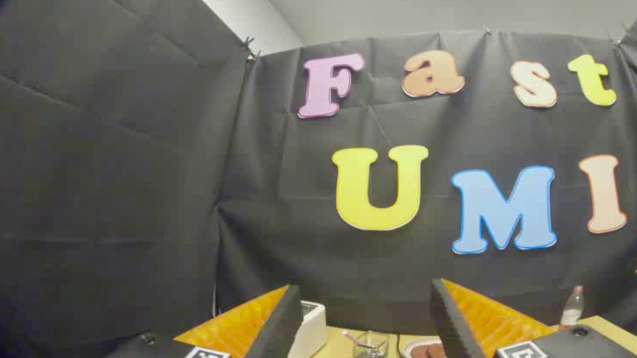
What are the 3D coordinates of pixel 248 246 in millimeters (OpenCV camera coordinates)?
(-320, 343, 1186)

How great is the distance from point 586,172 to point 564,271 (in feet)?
1.410

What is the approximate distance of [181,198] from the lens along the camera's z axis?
102.7cm

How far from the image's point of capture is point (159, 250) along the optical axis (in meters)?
0.883

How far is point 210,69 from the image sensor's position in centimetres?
118.6

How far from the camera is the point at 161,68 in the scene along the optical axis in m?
0.895

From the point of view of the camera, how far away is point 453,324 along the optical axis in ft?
0.312

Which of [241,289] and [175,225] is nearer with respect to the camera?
[175,225]

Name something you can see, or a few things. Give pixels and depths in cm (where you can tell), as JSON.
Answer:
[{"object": "bottle", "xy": [571, 306], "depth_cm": 47.9}, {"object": "small glass", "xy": [369, 347]}]

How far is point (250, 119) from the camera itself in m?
1.346

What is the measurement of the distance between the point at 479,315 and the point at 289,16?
318.9 centimetres

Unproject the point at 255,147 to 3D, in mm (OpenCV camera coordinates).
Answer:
(-306, -165, 1299)

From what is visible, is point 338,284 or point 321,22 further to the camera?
point 321,22

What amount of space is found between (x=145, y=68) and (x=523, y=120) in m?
1.462

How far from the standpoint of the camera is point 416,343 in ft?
2.427

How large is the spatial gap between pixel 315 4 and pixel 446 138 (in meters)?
2.331

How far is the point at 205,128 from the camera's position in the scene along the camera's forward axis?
1.178m

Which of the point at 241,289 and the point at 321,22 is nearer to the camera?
the point at 241,289
